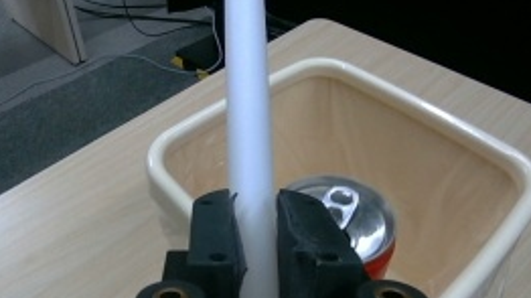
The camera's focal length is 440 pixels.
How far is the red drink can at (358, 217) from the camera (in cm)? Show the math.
Real size: about 4.8 cm
Opposite edges: (320, 176), (392, 254)
Apparent size = sqrt((392 - 320)^2 + (254 - 176)^2) = 106 px
Depth = focal length * real size / apparent size = 440 * 4.8 / 106 = 19.9 cm
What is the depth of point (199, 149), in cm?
25.5
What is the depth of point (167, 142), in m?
0.23
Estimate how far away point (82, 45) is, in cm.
166.4
